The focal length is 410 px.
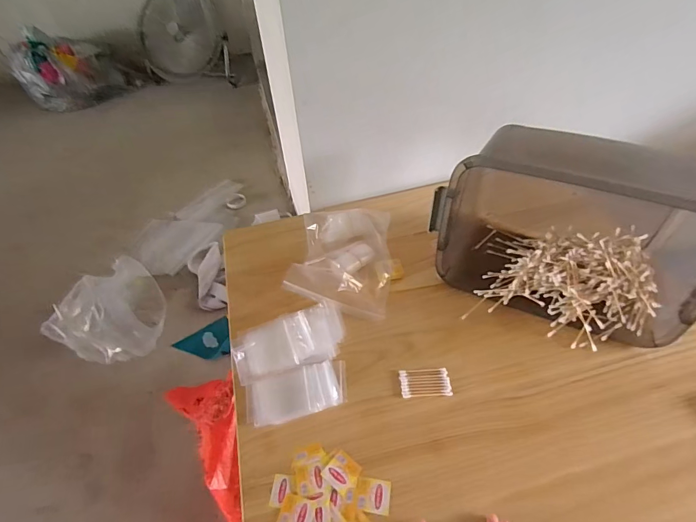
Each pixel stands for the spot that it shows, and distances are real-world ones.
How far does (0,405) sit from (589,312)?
1.32 meters

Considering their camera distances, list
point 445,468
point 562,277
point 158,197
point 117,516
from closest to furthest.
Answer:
point 445,468 < point 562,277 < point 117,516 < point 158,197

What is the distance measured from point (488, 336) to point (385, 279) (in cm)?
19.7

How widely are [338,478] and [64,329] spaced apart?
3.689 feet

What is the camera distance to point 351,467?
0.54 metres

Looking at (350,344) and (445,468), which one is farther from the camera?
(350,344)

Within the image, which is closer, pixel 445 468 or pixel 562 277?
pixel 445 468

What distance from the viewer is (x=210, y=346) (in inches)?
50.97

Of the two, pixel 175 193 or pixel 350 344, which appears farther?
pixel 175 193

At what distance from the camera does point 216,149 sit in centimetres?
218.3

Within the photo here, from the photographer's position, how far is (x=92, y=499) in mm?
1033

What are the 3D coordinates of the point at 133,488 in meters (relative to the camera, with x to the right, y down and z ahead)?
(-0.562, 0.596, 1.053)

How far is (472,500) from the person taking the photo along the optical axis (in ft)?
1.66

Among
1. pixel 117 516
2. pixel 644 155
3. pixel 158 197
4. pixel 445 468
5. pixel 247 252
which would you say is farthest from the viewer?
pixel 158 197

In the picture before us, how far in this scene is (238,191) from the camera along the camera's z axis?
1.86 m

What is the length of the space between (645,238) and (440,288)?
352 millimetres

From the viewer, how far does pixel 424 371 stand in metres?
0.63

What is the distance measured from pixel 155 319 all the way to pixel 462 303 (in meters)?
1.01

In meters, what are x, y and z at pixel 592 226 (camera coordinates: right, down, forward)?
(0.451, -0.064, 0.753)

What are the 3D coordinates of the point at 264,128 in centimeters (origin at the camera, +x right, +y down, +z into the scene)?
(-46.3, -73.0, 224.2)

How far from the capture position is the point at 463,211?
32.32 inches

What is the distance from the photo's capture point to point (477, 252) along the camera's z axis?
772mm

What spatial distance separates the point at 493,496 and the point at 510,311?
11.18 inches
